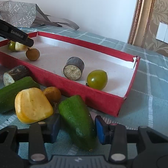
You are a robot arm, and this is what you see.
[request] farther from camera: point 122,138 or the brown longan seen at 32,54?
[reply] the brown longan seen at 32,54
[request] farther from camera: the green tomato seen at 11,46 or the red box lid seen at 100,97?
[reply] the green tomato
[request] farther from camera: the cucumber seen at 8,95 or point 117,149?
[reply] the cucumber seen at 8,95
